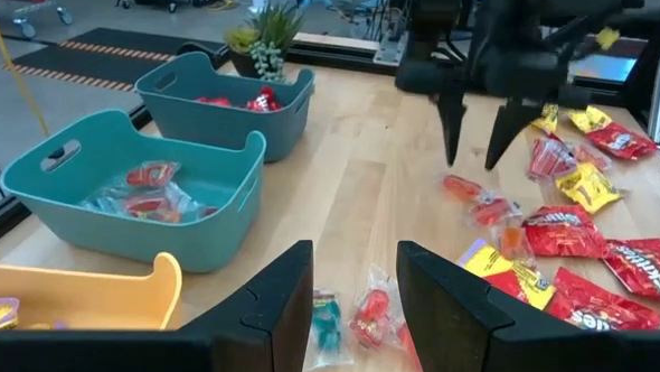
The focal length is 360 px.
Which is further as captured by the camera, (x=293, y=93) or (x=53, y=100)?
(x=53, y=100)

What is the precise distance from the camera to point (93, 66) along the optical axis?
108.93 inches

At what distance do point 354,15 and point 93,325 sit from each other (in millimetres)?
3455

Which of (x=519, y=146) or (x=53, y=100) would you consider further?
(x=53, y=100)

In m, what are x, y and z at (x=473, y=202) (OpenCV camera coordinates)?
(0.165, 0.019, 0.415)

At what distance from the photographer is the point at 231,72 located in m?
0.67

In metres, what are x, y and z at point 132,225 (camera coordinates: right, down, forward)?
(-0.151, 0.030, 0.274)

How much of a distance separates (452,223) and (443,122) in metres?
0.11

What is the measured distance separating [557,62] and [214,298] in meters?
0.35

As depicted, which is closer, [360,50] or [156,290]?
[156,290]

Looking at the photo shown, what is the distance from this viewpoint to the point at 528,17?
1.042ft

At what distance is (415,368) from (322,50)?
2.006 feet

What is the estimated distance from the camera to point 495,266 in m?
0.33

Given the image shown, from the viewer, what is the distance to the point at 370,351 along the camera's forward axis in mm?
275

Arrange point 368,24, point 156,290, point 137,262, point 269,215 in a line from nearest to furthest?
point 156,290, point 137,262, point 269,215, point 368,24

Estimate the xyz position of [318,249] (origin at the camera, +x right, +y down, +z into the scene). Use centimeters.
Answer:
(-1.2, 6.2, 35.4)

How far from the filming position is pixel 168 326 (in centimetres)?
21.0

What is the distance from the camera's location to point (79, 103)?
2.31 meters

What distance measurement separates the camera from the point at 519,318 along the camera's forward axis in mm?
61

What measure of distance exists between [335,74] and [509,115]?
37.1 cm

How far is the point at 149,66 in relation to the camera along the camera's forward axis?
2778 millimetres

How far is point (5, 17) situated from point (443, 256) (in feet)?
14.60

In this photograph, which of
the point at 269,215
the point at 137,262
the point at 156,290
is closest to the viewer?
the point at 156,290
